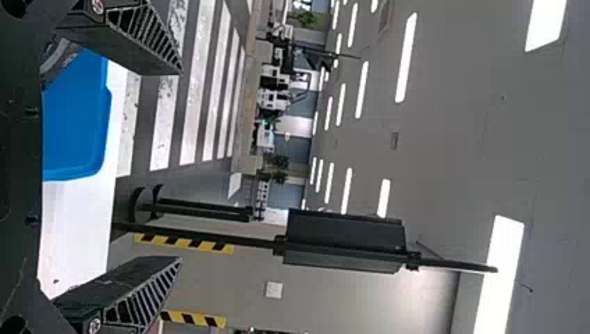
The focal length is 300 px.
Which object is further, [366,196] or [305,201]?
[305,201]

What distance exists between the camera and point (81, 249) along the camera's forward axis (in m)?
0.526

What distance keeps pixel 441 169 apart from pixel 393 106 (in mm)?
1874

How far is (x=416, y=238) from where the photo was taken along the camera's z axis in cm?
335.8

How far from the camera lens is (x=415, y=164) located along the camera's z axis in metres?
3.650

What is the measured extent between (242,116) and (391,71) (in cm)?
356.7

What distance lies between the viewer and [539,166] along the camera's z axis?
75.08 inches

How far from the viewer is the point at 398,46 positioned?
186.48 inches

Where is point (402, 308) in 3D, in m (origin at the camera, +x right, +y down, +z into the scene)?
(0.883, 1.180, 2.468)

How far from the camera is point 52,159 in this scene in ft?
1.262

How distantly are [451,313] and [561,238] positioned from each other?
1.186 meters

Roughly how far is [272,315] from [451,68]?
2946 mm

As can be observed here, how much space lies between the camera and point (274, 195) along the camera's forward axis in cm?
1299.6

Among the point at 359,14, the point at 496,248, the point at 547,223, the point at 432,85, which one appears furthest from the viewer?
the point at 359,14

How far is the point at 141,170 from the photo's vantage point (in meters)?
2.341

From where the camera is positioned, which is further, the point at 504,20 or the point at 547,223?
the point at 504,20

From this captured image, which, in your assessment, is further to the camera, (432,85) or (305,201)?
(305,201)

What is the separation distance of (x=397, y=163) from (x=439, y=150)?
1.064 meters

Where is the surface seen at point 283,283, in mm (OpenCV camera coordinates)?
(-101, 946, 2410)

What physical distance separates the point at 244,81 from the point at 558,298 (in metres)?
6.260

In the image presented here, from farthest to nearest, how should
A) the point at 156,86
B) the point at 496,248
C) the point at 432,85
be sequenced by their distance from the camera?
the point at 432,85 → the point at 156,86 → the point at 496,248

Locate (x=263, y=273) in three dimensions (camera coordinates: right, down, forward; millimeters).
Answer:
(-256, 863, 2399)

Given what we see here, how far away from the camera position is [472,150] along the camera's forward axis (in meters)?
2.596
